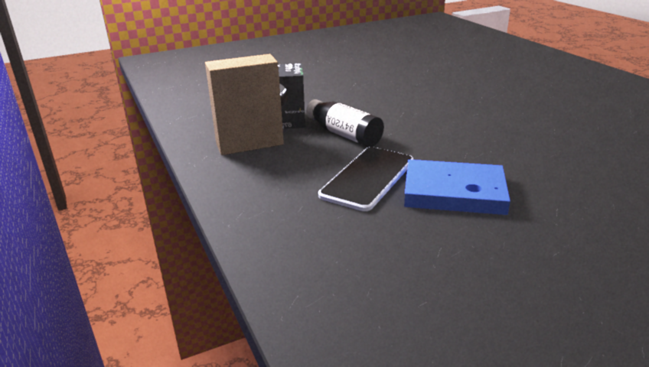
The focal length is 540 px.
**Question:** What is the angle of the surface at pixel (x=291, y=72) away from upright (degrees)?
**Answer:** 89

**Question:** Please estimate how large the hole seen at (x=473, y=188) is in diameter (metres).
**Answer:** 0.019

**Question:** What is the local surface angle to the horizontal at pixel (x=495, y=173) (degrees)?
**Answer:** 0

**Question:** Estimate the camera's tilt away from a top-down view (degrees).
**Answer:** 60

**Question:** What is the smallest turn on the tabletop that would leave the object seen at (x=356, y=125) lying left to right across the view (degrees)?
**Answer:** 46

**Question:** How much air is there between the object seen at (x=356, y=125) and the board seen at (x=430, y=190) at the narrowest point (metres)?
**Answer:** 0.082

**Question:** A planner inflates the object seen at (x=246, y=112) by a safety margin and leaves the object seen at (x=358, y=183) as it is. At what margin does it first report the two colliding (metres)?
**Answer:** 0.116

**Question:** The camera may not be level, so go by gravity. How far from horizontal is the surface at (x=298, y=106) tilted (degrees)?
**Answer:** 90

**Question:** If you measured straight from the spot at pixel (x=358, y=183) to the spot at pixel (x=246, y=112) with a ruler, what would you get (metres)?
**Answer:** 0.191

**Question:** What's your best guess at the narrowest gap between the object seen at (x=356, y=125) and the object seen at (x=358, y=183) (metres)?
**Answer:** 0.008

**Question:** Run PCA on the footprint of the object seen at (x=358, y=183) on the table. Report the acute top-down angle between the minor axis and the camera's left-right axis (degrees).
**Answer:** 31

